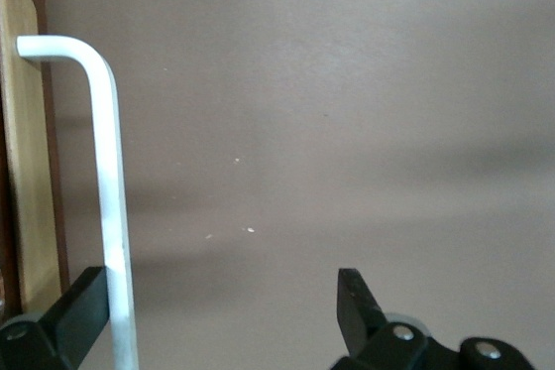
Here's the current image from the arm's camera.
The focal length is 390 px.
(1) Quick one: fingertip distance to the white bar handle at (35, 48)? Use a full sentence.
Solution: The white bar handle at (35, 48) is located 12.3 cm from the end effector's fingertips.
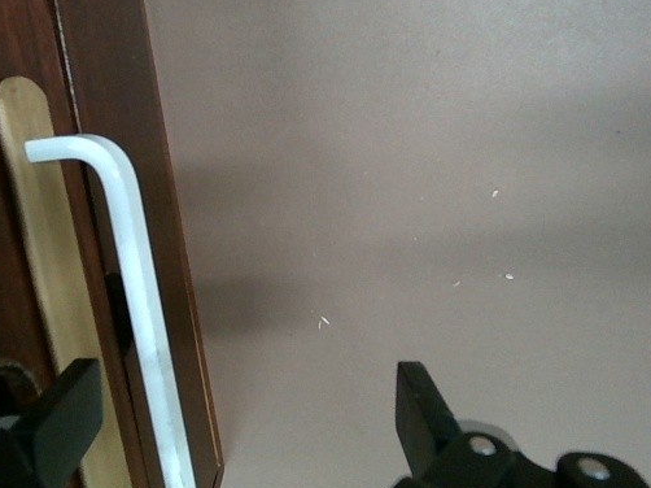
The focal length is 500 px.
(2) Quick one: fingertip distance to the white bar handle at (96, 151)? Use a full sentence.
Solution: The white bar handle at (96, 151) is located 9.2 cm from the end effector's fingertips.
